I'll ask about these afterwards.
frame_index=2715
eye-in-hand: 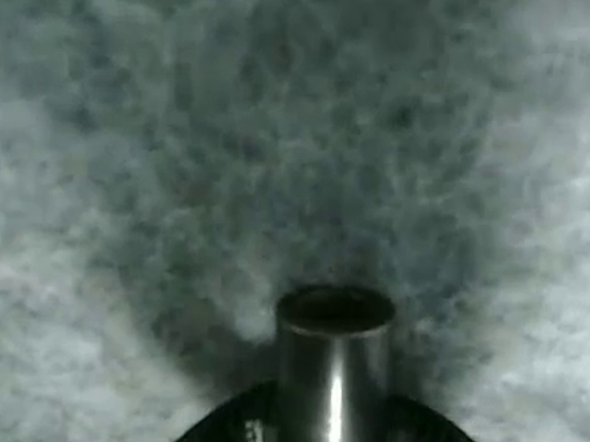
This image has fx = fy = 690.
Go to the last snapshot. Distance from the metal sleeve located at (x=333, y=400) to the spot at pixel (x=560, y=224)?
40 mm.
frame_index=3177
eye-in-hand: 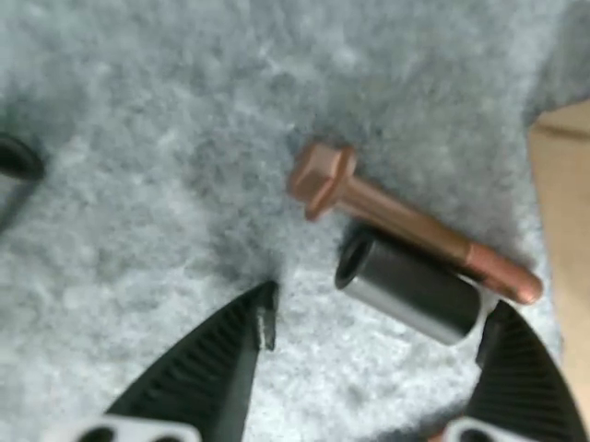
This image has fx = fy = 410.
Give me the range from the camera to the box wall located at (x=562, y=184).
93 mm.
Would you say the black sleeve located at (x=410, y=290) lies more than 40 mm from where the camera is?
Yep.
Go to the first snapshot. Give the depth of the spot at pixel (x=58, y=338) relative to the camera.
109 mm.
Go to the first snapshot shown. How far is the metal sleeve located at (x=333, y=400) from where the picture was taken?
96 mm.
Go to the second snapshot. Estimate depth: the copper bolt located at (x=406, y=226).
96 mm.
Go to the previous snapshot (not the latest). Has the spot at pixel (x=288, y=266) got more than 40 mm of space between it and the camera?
Yep.
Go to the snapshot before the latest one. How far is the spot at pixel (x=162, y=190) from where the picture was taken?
97 mm.
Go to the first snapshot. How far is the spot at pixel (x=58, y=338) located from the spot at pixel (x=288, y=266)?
38 mm.
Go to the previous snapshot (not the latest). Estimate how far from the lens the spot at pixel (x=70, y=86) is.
94 mm.
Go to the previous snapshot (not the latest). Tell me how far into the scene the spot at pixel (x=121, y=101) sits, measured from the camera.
94 mm.
